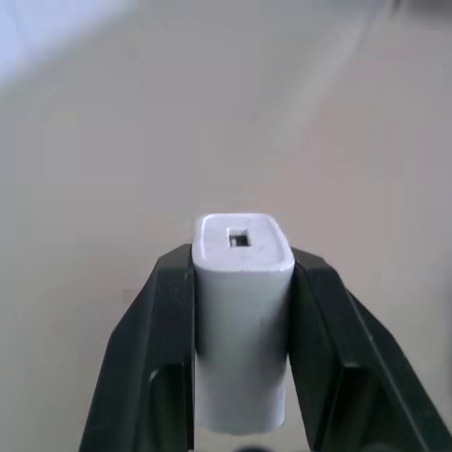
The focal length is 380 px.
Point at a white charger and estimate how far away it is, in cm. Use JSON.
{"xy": [241, 315], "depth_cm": 7.8}
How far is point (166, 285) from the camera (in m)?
0.073
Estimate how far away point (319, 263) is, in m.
0.080
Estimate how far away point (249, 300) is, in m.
0.077
